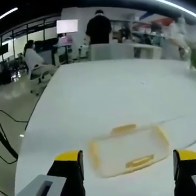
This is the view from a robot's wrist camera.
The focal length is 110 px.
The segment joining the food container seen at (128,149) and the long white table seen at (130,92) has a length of 28.1 cm.
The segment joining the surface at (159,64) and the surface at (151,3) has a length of 413.5 cm.
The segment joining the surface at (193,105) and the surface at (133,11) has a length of 482.7 cm.
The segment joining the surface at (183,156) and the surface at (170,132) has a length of 22.1 cm.
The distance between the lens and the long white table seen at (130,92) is 46.7 cm.
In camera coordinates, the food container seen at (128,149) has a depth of 23.5 cm.
